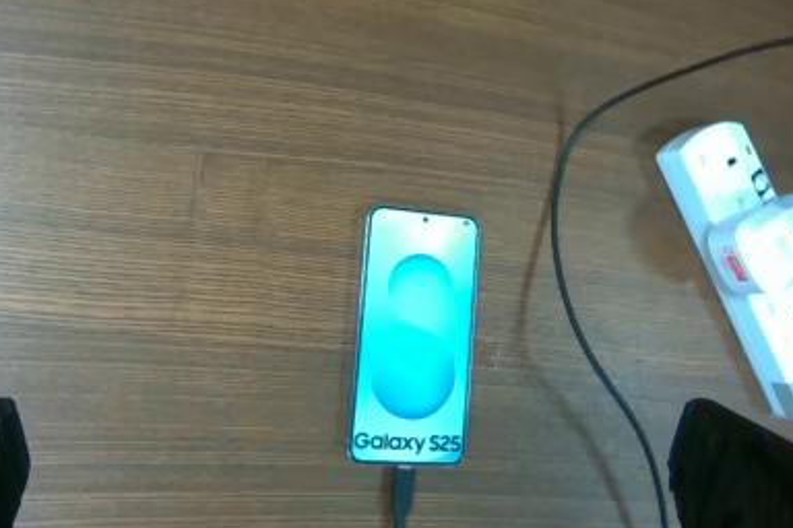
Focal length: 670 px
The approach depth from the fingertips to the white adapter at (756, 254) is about 28 centimetres.
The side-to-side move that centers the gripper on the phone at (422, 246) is 4 centimetres right.
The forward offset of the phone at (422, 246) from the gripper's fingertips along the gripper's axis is 27 centimetres.
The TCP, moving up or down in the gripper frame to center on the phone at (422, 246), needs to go 13 centimetres down.
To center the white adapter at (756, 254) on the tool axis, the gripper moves 24 centimetres right and 14 centimetres down.
